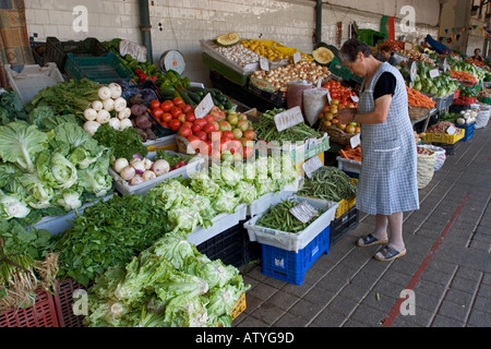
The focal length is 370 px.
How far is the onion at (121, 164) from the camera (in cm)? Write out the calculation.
Endpoints: (114, 169), (126, 159)
Actual span ≈ 14.9 cm
Span in the image = sqrt((126 - 114)^2 + (169 - 159)^2) = 16 px
Distance = focal length * actual span / span in the image = 370 * 14.9 / 16 = 344.6 cm
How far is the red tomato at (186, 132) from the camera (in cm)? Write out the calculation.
Endpoints: (177, 132), (192, 132)
Actual span ≈ 17.1 cm
Span in the image = 192 - 177 = 15 px
Distance = focal length * actual span / span in the image = 370 * 17.1 / 15 = 421.8 cm
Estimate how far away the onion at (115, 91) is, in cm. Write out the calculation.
Endpoints: (112, 82), (117, 98)
Actual span ≈ 17.4 cm
Span in the image = sqrt((117 - 112)^2 + (98 - 82)^2) = 17 px
Distance = focal length * actual span / span in the image = 370 * 17.4 / 17 = 378.7 cm
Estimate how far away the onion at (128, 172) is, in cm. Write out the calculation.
Endpoints: (121, 178), (133, 168)
Actual span ≈ 14.0 cm
Span in the image = sqrt((133 - 121)^2 + (178 - 168)^2) = 16 px
Distance = focal length * actual span / span in the image = 370 * 14.0 / 16 = 323.8 cm
